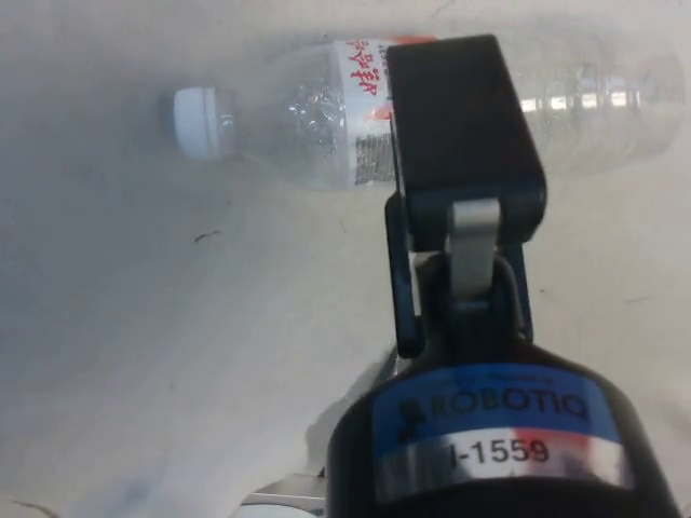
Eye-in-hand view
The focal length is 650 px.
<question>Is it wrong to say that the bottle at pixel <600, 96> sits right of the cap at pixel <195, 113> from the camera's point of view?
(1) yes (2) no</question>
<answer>(2) no</answer>
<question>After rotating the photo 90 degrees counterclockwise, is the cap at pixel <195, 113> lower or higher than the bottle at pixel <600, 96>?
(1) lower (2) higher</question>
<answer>(1) lower</answer>
